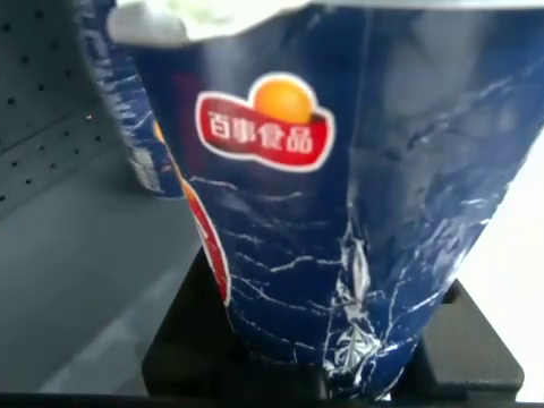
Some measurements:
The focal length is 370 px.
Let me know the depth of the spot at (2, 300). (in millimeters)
294 mm
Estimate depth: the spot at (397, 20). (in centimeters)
3.3 cm
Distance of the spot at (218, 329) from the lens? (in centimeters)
6.8 cm
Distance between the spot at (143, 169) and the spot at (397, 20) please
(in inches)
12.4 in
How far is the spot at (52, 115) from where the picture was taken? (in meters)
0.323 m
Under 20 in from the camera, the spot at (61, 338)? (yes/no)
yes
